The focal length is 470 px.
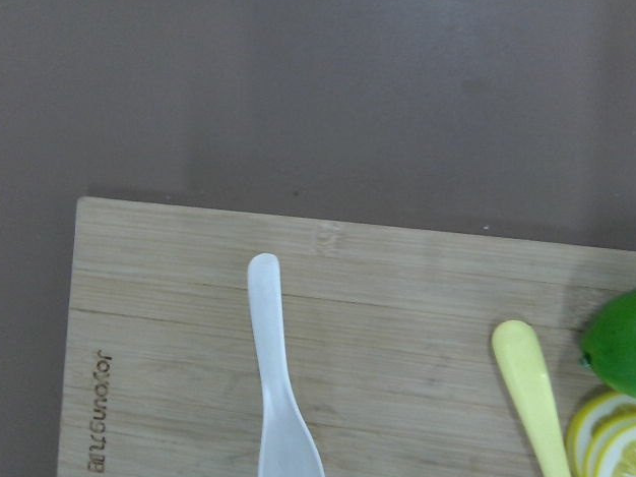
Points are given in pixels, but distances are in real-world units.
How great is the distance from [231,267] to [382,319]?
0.086 metres

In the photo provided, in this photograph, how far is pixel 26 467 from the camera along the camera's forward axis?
0.287 meters

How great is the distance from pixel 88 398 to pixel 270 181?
6.28 inches

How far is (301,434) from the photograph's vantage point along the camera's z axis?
9.44 inches

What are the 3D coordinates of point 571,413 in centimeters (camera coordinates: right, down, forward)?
(12.7, 8.8, 23.5)

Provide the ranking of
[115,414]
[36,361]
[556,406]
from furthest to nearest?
[36,361], [115,414], [556,406]

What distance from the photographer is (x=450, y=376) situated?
24.3 cm

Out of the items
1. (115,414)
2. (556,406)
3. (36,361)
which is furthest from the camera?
(36,361)

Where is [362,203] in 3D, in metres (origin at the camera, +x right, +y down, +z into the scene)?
(0.025, -0.019, 0.262)

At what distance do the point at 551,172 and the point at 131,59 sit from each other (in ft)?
0.804

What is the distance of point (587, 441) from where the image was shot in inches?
8.91

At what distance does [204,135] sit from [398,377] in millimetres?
173

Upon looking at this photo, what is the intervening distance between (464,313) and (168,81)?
211 millimetres

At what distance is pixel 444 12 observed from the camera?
0.835 ft

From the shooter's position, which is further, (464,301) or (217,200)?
(217,200)

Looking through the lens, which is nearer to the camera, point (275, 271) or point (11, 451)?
point (275, 271)

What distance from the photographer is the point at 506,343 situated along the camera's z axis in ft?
0.758

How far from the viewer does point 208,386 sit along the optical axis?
25.7 cm

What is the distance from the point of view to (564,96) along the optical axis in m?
0.249

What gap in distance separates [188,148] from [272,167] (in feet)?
0.167

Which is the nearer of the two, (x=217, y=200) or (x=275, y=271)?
(x=275, y=271)

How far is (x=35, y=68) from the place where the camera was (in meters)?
0.282

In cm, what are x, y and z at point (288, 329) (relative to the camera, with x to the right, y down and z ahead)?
(-1.6, 4.9, 25.2)
